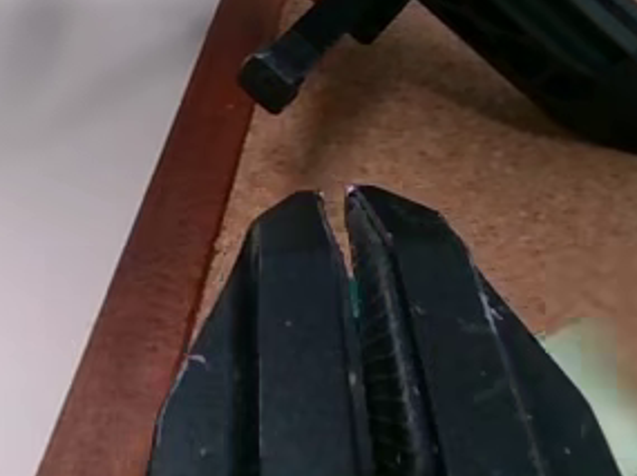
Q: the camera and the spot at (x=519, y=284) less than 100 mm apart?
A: No
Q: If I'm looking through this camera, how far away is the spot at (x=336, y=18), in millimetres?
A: Around 185 mm
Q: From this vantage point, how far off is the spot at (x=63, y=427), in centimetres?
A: Around 14 cm
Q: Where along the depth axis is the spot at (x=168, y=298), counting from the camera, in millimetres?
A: Around 165 mm
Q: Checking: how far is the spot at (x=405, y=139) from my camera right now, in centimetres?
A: Around 20 cm
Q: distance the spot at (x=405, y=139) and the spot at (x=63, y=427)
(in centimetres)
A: Around 10 cm
